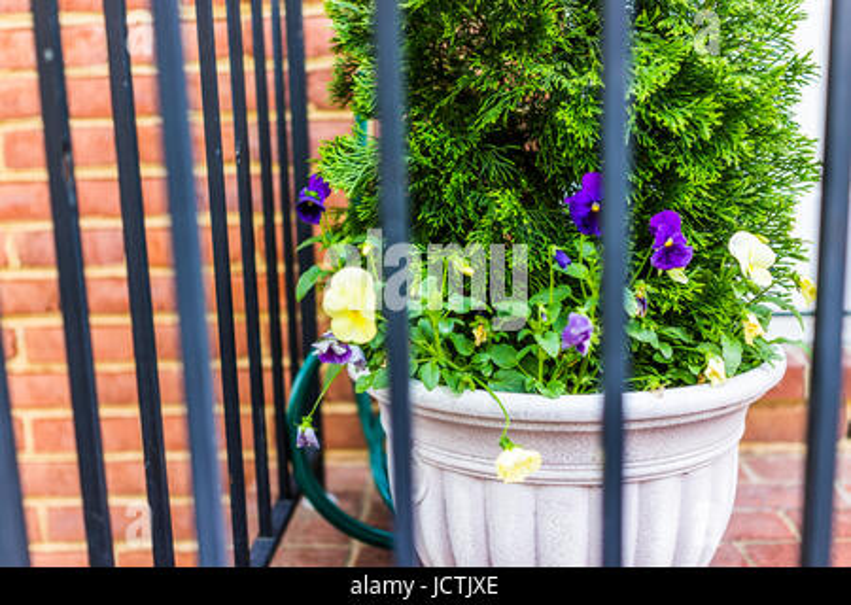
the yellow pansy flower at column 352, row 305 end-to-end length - 70 millimeters
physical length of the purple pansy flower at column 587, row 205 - 60 millimeters
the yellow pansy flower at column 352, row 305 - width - 49 millimeters
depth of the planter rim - 993 millimeters
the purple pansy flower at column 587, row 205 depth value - 1007 millimeters
